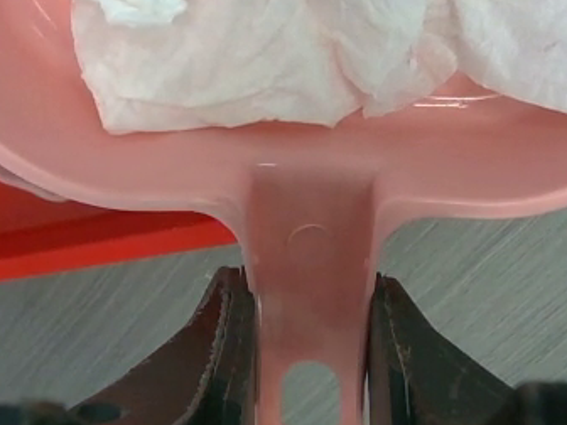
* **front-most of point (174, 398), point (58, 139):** Point (174, 398).
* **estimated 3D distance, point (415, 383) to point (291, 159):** 5.3 cm.
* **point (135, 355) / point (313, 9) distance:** 40.9 cm.
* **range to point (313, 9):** 11.5 cm.
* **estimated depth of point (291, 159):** 12.3 cm.
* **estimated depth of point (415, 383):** 8.4 cm.
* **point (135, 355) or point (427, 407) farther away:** Point (135, 355).
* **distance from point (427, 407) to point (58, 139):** 8.6 cm.
